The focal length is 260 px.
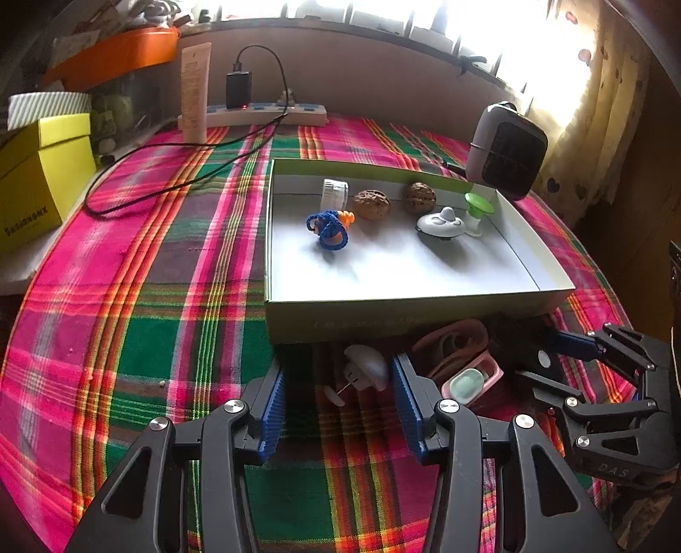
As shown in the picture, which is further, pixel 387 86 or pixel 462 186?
pixel 387 86

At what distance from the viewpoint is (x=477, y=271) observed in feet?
0.641

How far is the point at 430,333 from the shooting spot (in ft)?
0.443

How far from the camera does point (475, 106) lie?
1.628 feet

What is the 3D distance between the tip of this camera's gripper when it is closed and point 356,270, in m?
0.063

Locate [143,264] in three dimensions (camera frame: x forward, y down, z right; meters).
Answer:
(0.146, -0.018, -0.138)

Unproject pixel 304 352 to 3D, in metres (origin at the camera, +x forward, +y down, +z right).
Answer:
(0.132, 0.032, -0.018)

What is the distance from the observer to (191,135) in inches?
10.20

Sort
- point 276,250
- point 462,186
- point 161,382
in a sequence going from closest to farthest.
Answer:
1. point 161,382
2. point 276,250
3. point 462,186

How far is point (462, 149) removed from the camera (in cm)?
46.9

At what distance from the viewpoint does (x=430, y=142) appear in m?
0.438

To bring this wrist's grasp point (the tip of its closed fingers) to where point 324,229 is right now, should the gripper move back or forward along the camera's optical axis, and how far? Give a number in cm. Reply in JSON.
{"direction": "forward", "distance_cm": 4.0}

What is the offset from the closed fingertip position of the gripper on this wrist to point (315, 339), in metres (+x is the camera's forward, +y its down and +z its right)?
(-0.002, -0.010, -0.012)

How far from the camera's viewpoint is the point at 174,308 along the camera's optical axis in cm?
13.2

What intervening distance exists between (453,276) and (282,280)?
0.406 feet

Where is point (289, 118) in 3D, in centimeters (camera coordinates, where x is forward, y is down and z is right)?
(34.9, -27.2, -8.1)

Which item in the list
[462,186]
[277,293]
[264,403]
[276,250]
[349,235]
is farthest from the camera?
[462,186]

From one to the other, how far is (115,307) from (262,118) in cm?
35.9

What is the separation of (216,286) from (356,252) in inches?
3.78

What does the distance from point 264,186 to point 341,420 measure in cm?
20.3

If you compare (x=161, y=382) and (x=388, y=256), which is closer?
(x=161, y=382)

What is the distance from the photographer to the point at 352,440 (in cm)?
10.6

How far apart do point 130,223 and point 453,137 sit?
706 millimetres

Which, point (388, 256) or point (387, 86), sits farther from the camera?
point (387, 86)

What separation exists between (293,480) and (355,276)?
0.123 meters

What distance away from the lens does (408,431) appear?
80 millimetres

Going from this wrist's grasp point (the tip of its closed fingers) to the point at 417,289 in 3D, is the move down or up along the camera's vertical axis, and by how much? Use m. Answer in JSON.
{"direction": "up", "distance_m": 0.035}
